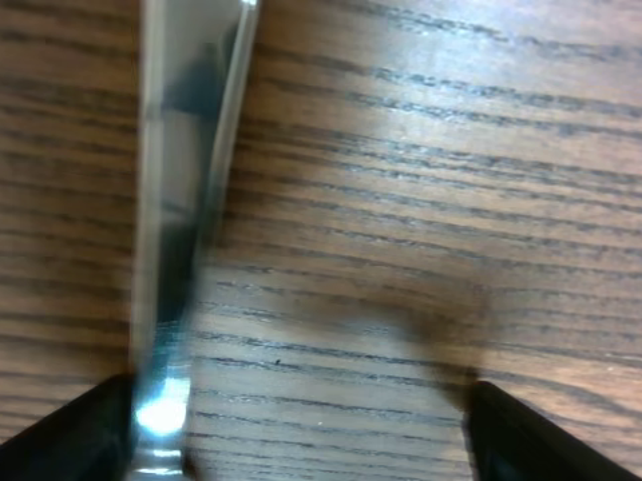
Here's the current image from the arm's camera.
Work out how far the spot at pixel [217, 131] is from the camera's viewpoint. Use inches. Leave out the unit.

2.9

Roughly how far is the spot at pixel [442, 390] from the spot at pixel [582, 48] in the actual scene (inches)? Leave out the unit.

2.8

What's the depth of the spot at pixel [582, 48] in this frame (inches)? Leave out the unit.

2.8

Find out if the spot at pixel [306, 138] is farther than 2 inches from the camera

yep

